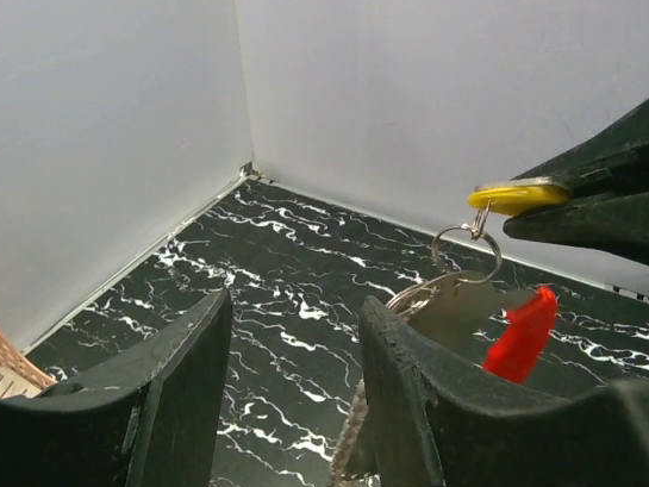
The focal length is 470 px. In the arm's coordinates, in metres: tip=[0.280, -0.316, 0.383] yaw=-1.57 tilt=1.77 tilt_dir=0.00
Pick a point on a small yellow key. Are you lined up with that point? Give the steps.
Small yellow key: pixel (510, 198)
Going straight down, the gripper lands: below the picture
Offset right in the picture ≈ 0.063 m
Offset up in the picture ≈ 0.007 m
Picture right, in the arm's axes = (cos(yaw), sin(yaw)) = (cos(-1.57), sin(-1.57)) = (0.001, -1.000)
Picture up, in the arm's axes = (-sin(yaw), cos(yaw)) = (1.000, 0.001)
Move = offset right × picture right + offset up × picture up = 0.063 × (0.001, -1.000) + 0.007 × (1.000, 0.001) = (0.007, -0.063) m
Goal = tip + move = (0.280, -0.316) + (0.007, -0.063) = (0.287, -0.379) m
Distance to move = √(0.007² + (-0.063)²) = 0.063 m
Lined up (within 0.02 m)? 0.063 ≥ 0.02, so no
